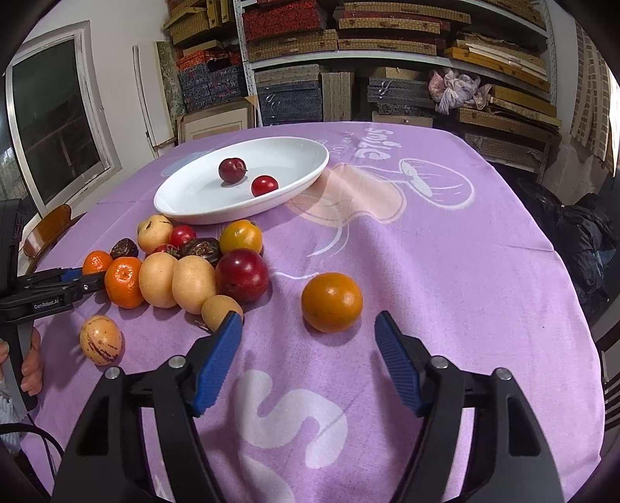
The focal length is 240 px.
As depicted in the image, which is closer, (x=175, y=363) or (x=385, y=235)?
(x=175, y=363)

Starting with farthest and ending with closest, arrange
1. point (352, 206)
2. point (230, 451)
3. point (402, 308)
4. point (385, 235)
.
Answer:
1. point (352, 206)
2. point (385, 235)
3. point (402, 308)
4. point (230, 451)

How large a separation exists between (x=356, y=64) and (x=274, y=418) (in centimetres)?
156.3

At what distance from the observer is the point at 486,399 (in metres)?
0.053

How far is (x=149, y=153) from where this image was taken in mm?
1257

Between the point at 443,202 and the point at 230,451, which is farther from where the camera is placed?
the point at 443,202

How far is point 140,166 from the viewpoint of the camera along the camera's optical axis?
121.3 centimetres

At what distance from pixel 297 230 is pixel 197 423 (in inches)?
7.66

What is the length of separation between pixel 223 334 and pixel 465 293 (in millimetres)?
177

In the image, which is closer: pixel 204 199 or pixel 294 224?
pixel 294 224

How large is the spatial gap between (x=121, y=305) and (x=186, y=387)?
0.165 meters

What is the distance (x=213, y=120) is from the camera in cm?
127.4

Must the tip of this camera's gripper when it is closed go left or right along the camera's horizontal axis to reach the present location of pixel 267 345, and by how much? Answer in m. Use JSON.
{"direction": "left", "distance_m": 0.028}

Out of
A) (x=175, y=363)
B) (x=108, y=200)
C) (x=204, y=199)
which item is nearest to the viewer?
(x=175, y=363)

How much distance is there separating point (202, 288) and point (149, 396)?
0.342 ft

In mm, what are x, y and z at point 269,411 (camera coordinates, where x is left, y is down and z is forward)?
(22, 91, 115)

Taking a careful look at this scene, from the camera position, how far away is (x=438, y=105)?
2.947 feet

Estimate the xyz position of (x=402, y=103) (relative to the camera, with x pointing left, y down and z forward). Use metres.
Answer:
(-0.514, -0.821, 1.026)

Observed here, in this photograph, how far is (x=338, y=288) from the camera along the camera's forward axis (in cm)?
13.9

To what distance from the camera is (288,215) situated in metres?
0.263

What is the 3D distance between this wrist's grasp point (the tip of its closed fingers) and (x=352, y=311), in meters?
0.026

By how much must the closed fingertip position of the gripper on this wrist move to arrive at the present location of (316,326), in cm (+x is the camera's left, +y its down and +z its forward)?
(-0.4, 0.8, 1.4)

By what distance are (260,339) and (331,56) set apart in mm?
1389

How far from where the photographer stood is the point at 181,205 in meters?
0.302

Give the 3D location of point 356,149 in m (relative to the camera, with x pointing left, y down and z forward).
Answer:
(-0.093, -0.200, 0.414)

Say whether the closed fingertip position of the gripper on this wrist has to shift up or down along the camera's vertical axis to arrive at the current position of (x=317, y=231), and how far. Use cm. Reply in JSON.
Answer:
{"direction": "up", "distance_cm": 6.0}

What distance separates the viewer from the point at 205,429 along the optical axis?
0.350 feet
